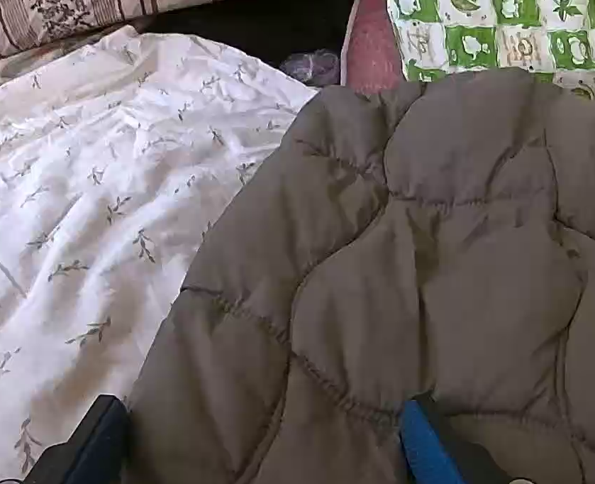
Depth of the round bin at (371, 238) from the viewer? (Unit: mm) I don't see the round bin anywhere in the frame.
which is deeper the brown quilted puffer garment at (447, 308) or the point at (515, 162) The point at (515, 162).
